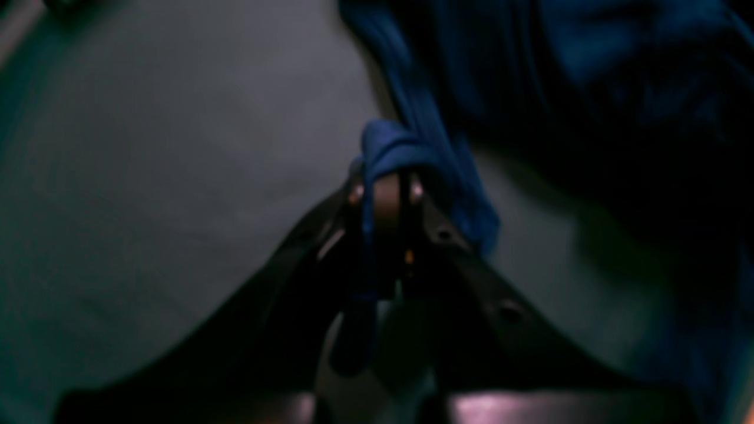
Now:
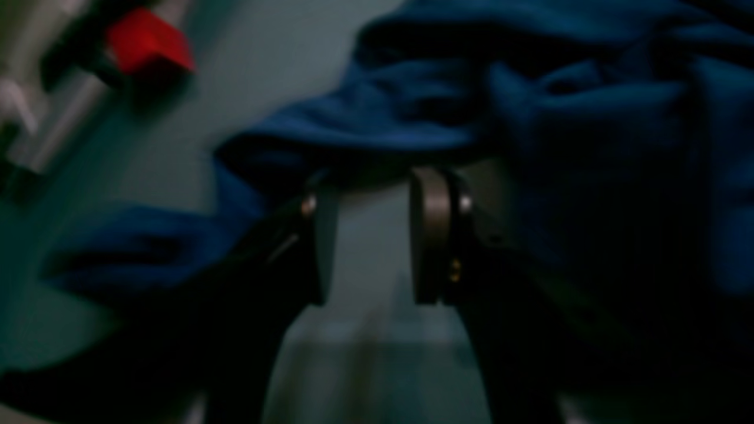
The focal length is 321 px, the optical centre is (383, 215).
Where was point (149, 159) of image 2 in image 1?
[99, 87]
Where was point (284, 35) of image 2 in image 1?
out of view
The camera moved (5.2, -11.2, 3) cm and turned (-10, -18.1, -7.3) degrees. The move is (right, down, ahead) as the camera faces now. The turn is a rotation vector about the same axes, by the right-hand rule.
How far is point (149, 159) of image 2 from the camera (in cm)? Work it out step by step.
Same point in image 1: (99, 87)
Lens distortion: small
With the camera's turn undone = (99, 87) rotated by (10, 18.1, 7.3) degrees = (247, 22)
Parallax in y = 22 - 159 = -137 px
Pixels from centre = 22 - 215 = -193 px
Depth = (focal length * move down - pixels from centre * move ahead) / parallax = (321 * (-11.2) - (-193) * 3) / (-137) = (-3595.2 - (-579)) / (-137) = -3016.2 / (-137) = 22.0 cm
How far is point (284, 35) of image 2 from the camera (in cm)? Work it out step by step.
Same point in image 1: out of view, so can't triangulate
Depth: about 19.0 cm
